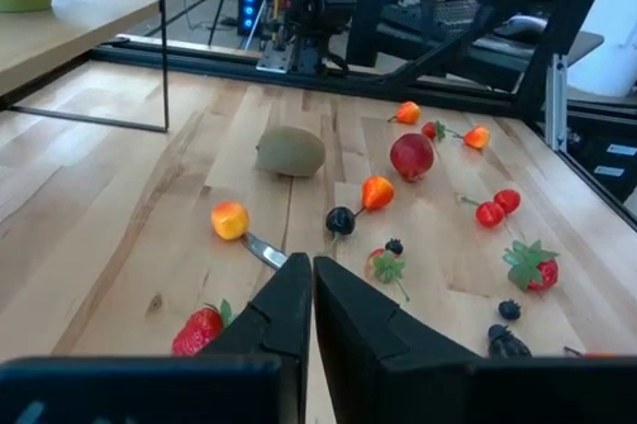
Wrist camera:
Input: Horizontal alignment with the strawberry near [533, 271] requires moving which way, left or right?
Output: right
Input: Relative to the gripper, how far over to the left or right is the red apple-like ball near [410, 153]? (in cm) No need to be exact. Count right as positive.
Output: +14
Input: Does the end effector have to travel left to line up with the knife blade near [272, 257]? Answer yes or no.
Output: yes
Input: Give the along-axis distance from the fingertip plane to the red apple-like ball near [410, 153]. (in cm) No need to be exact.
Output: 34
Input: how much up/down does the arm need to go, in the gripper frame, to face the strawberry near [533, 271] straight on
(in cm) No need to be exact. Count up as positive.
Output: -11
Input: Is the brown-green kiwi-like ball near [289, 147] positioned less than 20 centimeters from the arm's fingertips? Answer yes or no.
Output: no
Input: how much further forward from the gripper tips to the strawberry near [533, 271]
(in cm) No need to be exact.
Output: 19
